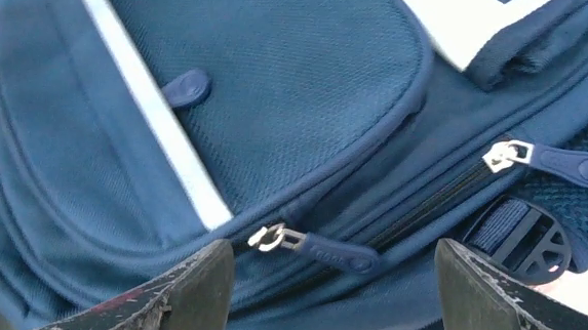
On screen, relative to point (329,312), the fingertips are higher.
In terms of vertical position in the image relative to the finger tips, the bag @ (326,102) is further up.
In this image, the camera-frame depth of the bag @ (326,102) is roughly 15.9 cm.
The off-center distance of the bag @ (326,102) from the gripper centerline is 0.3 cm to the left.
